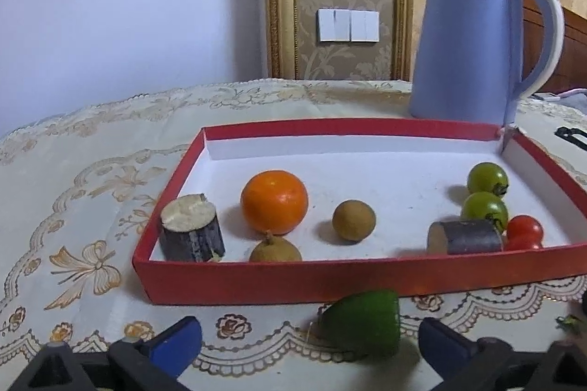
Q1. How wide is the small yellow fruit at pixel (355, 220), so I know how far to open the claw? (Unit: cm) Round it. Reply in plain English.
A1. 3 centimeters, roughly.

Q2. which of the small yellow fruit at pixel (355, 220) and the red tray does the camera see from farther away
Reply in plain English.
A2. The red tray is the farther one.

Q3. Camera-to-blue kettle range? (Unit: cm) Round it. Reply in plain English.
A3. 34 centimeters.

Q4. How much distance separates the camera from the orange? (Unit: cm) Round it. Reply in plain English.
A4. Close to 20 centimeters.

